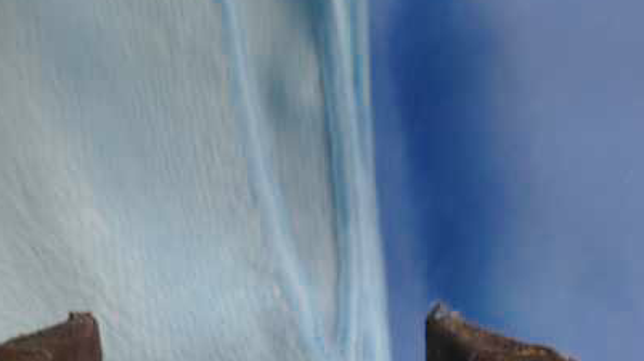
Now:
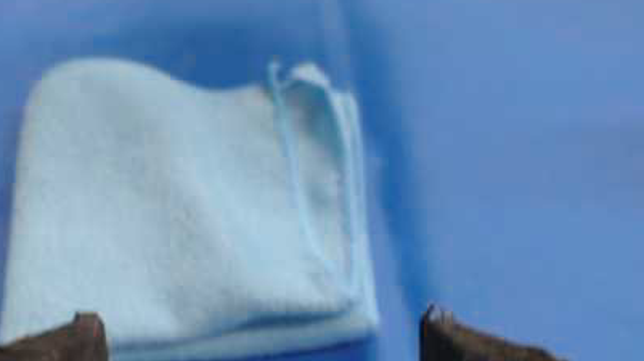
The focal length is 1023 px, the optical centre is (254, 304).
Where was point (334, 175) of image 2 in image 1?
[315, 55]
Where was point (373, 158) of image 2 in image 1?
out of view
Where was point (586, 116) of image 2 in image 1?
out of view
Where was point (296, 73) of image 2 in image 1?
out of view
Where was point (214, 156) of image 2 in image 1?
[79, 26]
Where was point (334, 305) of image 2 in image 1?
out of view
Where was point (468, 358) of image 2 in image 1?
on the gripper
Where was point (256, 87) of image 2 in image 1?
out of view
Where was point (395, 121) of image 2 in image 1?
out of view
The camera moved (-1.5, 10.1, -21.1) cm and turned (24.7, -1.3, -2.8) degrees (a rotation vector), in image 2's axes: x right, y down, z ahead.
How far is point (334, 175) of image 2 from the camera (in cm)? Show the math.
Same point in image 1: (315, 55)
Lens distortion: small
With the camera's turn undone = (315, 55) rotated by (-24.7, 1.3, 2.8) degrees = (339, 507)
Shift in y = 507 - 175 = 332 px
Pixels from centre = 507 - 304 = 203 px
Depth = (focal length * move down - pixels from centre * move ahead) / shift = (1023 * 10.1 - 203 * (-21.1)) / 332 = (10332.3 - (-4283.3)) / 332 = 14615.6 / 332 = 44.0 cm
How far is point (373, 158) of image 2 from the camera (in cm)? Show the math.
Same point in image 1: out of view, so can't triangulate
Estimated depth ≈ 46.3 cm
